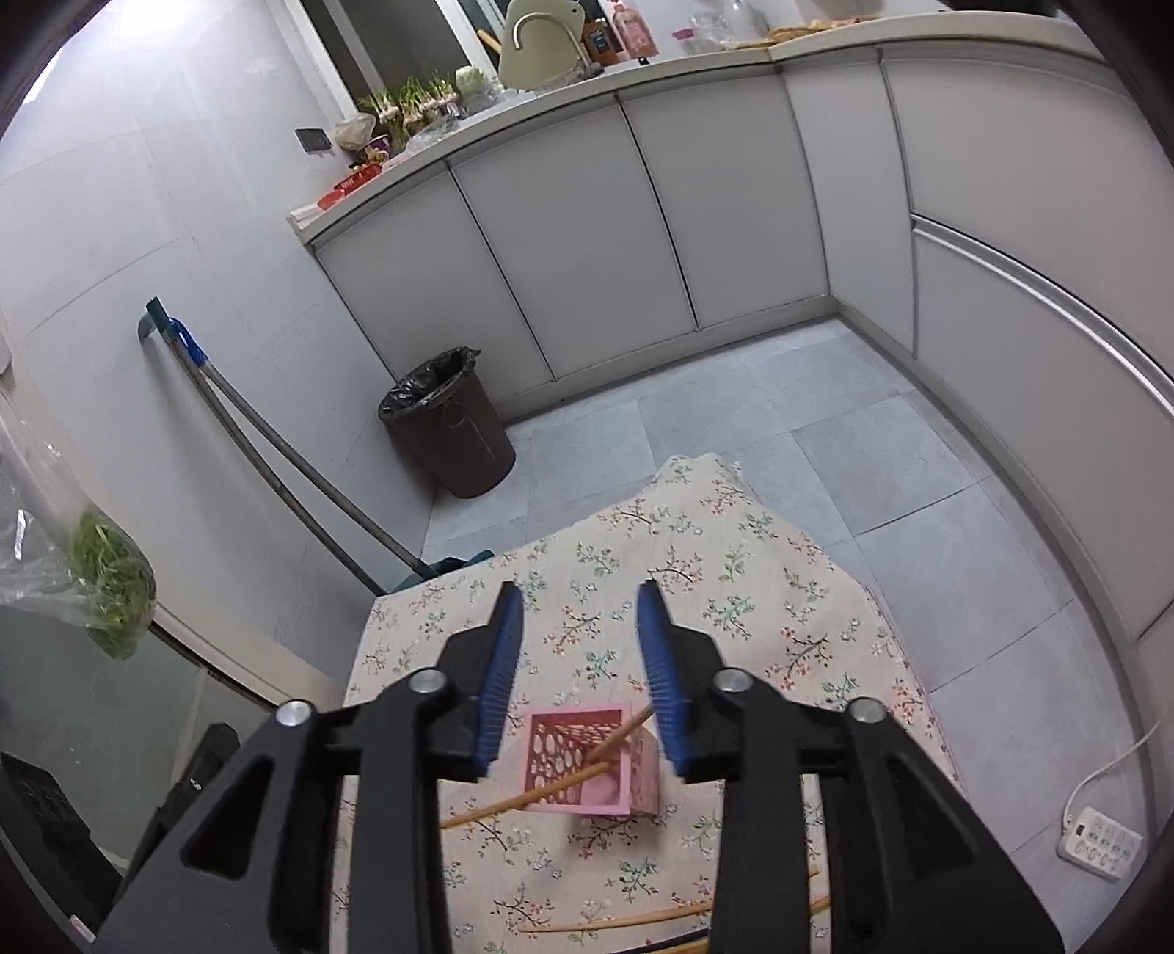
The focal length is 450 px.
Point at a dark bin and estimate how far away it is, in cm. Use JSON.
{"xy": [438, 412], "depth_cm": 93.5}
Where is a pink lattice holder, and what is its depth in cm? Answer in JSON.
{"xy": [560, 737], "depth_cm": 30.4}
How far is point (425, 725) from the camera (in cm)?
7.0
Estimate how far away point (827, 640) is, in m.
0.325
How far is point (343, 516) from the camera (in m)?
0.812
